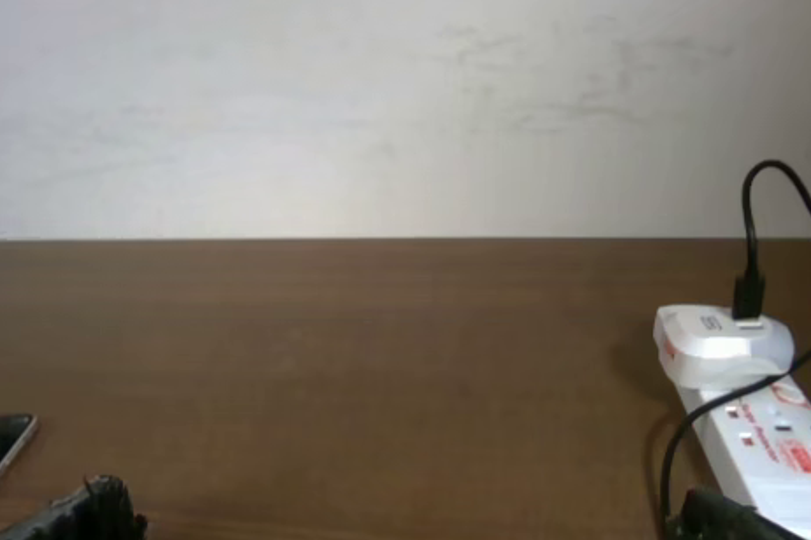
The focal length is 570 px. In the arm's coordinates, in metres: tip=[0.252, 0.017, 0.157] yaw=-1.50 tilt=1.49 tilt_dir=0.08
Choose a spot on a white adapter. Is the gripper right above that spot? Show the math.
White adapter: at (783, 463)
Going straight down, the gripper lands: below the picture
Error right in the picture ≈ 0.181 m
Error up in the picture ≈ 0.148 m
Picture right, in the arm's axes = (cos(yaw), sin(yaw)) = (cos(-1.50), sin(-1.50)) = (0.071, -0.997)
Picture up, in the arm's axes = (-sin(yaw), cos(yaw)) = (0.997, 0.071)
Move = error right × picture right + error up × picture up = 0.181 × (0.071, -0.997) + 0.148 × (0.997, 0.071) = (0.160, -0.170) m
Target = tip + move = (0.252, 0.017) + (0.160, -0.170) = (0.412, -0.153) m
Length of the move = √(0.160² + (-0.170)²) = 0.233 m
Lined up (within 0.02 m)? 0.233 ≥ 0.02, so no
